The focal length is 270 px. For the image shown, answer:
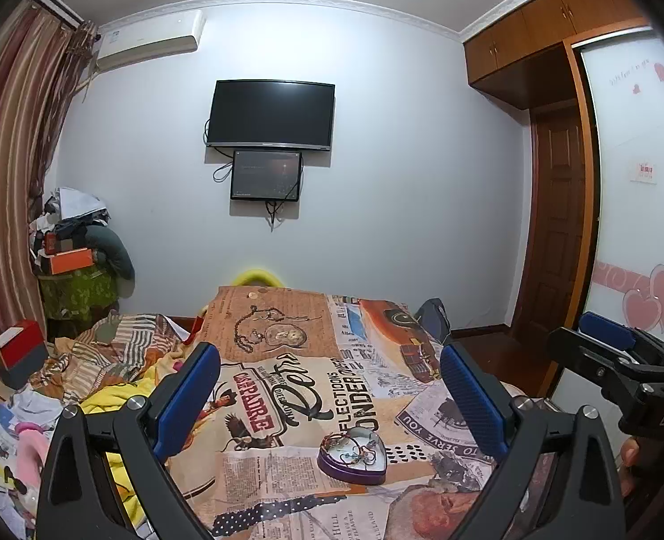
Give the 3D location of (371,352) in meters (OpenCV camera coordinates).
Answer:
(0.118, 0.245, 0.786)

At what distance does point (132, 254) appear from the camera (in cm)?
144.4

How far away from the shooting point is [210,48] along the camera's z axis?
1.235 meters

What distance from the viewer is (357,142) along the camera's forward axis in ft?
5.144

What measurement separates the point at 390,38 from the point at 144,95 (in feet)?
5.796

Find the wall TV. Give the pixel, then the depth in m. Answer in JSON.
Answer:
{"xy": [271, 115], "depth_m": 1.371}

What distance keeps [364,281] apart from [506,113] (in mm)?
1901

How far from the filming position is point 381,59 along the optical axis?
1.449 meters

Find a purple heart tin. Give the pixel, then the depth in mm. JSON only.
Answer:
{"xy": [329, 465], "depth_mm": 310}

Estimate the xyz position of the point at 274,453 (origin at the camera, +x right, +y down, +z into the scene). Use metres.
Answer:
(-0.086, 0.277, 0.339)

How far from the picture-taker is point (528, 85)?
125.5 centimetres

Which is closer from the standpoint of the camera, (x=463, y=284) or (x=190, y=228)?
(x=190, y=228)

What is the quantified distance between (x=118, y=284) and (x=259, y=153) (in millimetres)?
1302

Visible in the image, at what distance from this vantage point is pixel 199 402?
8.7 centimetres

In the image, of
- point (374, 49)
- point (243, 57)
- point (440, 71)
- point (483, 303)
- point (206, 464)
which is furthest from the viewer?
point (483, 303)

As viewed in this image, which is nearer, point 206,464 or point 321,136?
point 206,464

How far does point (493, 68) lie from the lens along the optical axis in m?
1.267

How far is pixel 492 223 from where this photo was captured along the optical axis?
6.152ft

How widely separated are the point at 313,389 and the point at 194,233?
54.06 inches
